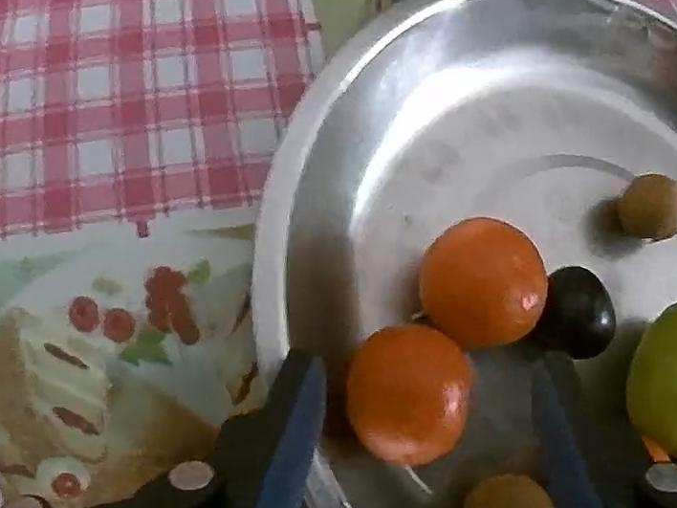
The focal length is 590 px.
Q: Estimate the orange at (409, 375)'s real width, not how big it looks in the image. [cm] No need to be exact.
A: Around 3 centimetres across.
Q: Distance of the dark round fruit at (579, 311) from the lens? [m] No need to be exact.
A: That's 0.17 metres.
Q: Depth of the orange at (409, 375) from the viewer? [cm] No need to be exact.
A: The depth is 14 centimetres.
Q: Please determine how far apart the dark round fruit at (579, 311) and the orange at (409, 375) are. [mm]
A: Around 58 millimetres.
